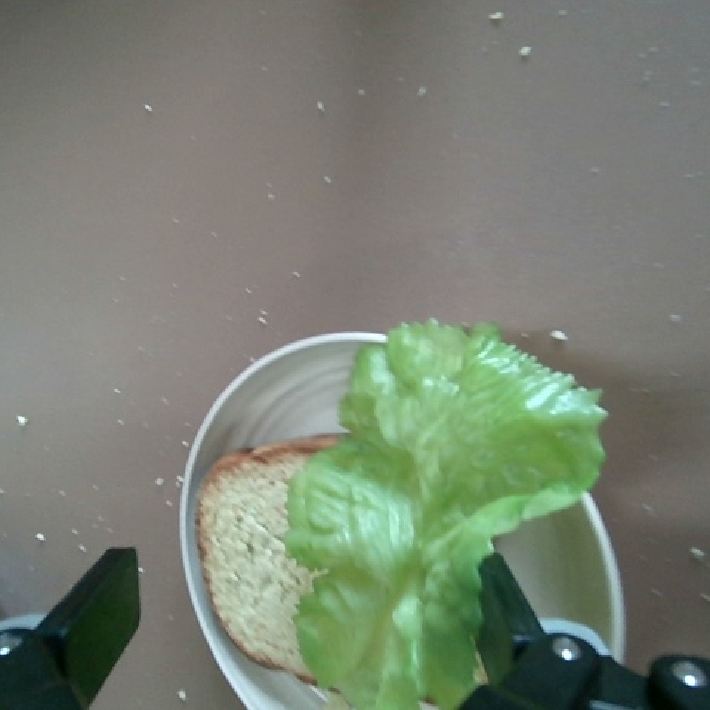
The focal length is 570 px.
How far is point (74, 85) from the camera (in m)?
0.344
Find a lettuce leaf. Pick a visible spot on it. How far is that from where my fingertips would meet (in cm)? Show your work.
Where the fingertips would meet: at (310, 566), depth ~ 16.4 cm
Lettuce leaf: at (471, 440), depth ~ 15.1 cm
Ahead = object depth - fingertip depth = 15.1 - 16.4 = -1.3 cm
Right of the fingertips ~ 4.3 cm
Down from the fingertips ~ -3.8 cm
Total distance = sqrt(ahead**2 + right**2 + down**2) = sqrt((-1.3)**2 + 4.3**2 + (-3.8)**2) = 5.9 cm
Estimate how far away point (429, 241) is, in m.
0.240
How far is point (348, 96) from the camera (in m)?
0.255
